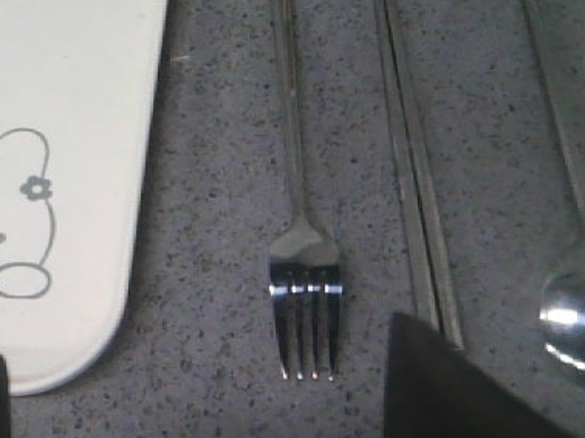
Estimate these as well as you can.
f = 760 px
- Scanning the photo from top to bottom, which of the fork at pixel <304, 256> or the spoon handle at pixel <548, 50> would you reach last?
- The fork.
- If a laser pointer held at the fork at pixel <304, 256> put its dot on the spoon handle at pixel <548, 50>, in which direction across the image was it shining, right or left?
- Right.
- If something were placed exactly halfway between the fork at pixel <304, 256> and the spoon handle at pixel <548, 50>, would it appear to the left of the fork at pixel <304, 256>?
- No.
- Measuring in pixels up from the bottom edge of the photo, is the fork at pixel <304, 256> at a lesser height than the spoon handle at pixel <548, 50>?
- Yes.
